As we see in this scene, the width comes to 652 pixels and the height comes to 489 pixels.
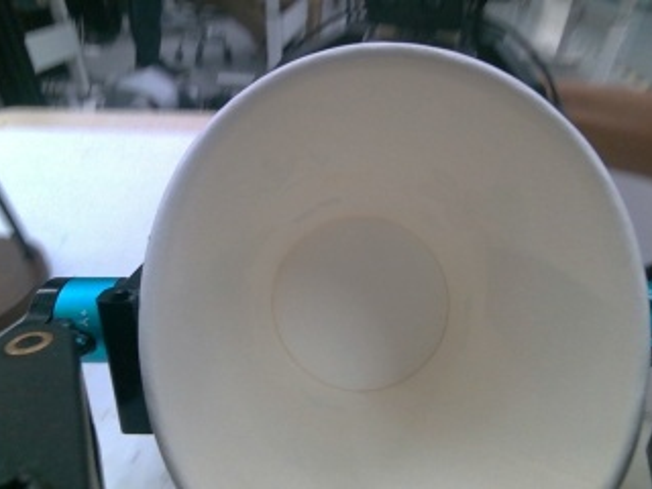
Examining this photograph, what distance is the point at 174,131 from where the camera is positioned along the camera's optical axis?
1.702ft

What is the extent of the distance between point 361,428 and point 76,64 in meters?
2.855

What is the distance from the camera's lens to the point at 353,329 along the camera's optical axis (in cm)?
11.6

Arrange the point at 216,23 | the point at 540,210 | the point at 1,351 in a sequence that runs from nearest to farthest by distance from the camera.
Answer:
the point at 1,351, the point at 540,210, the point at 216,23

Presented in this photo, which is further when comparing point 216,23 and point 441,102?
point 216,23

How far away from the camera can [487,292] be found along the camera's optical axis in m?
0.098

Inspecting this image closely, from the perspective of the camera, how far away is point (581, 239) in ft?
0.264

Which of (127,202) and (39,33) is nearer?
(127,202)

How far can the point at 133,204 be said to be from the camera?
379 millimetres

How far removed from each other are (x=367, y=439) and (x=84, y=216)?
13.65 inches

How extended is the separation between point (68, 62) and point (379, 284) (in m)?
2.809

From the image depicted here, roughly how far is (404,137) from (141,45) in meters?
2.829

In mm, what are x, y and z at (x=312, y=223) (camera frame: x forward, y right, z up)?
(108, -3, 5)

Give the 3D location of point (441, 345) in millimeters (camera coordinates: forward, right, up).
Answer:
(114, 29, -26)

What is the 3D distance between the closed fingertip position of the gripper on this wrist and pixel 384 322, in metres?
0.016

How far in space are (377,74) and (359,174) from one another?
0.075 feet

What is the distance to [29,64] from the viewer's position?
1154 mm

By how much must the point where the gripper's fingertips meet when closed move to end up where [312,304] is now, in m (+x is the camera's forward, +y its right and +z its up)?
(0.001, -0.009, -0.008)

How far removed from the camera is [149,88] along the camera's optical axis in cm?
205.5

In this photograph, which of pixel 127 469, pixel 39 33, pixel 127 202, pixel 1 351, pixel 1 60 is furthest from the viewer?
pixel 39 33

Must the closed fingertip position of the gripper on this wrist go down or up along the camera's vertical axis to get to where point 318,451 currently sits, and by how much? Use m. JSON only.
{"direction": "down", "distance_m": 0.035}

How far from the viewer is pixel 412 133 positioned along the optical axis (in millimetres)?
88

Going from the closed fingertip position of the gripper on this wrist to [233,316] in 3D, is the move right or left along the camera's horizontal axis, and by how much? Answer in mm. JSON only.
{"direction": "left", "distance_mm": 25}

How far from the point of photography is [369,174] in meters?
0.096

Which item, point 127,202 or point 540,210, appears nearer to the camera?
point 540,210

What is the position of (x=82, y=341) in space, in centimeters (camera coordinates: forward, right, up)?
(7.8, -4.4, -1.8)
